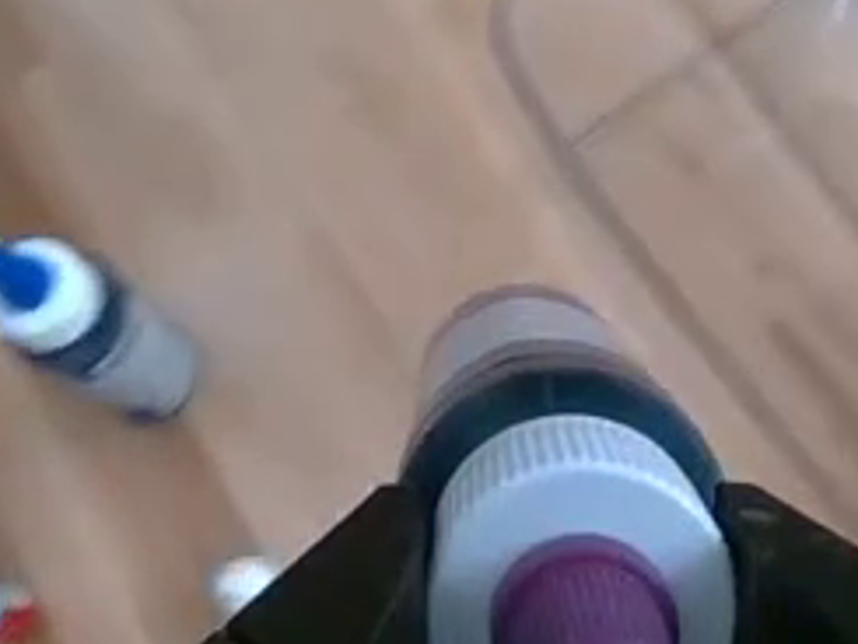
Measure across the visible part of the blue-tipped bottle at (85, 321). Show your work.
Actual size ~ 3.2 cm
Edge pixels: (54, 374), (114, 275)
Size in pixels = sqrt((114 - 54)**2 + (374 - 275)**2) = 116 px
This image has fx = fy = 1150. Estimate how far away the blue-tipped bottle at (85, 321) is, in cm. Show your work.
Distance = focal length * actual size / size in pixels = 1150 * 3.2 / 116 = 31.7 cm
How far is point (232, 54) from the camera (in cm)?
42.5
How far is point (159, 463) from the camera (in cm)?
38.3
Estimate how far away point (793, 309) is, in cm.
38.1
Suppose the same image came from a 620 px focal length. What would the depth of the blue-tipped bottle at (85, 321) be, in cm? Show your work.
Distance = focal length * actual size / size in pixels = 620 * 3.2 / 116 = 17.1 cm
